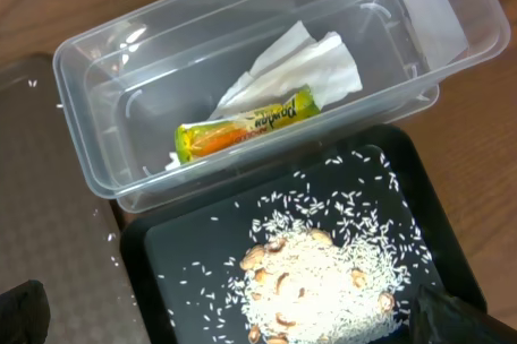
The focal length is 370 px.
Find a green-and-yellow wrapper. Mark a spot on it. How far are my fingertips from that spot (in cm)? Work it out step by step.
Where the fingertips would meet: at (223, 315), depth ≈ 9.5 cm
Green-and-yellow wrapper: at (203, 137), depth ≈ 32.9 cm
Forward = object depth − fingertip depth = 32.9 − 9.5 = 23.4 cm
Right of the fingertips ≈ -1.9 cm
Down from the fingertips ≈ -7.3 cm
Distance = √(forward² + right² + down²) = √(23.4² + (-1.9)² + (-7.3)²) = 24.6 cm
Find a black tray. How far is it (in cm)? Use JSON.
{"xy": [176, 238], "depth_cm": 35.6}
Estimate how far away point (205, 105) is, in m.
0.370
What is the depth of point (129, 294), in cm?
35.6
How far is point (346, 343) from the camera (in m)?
0.327
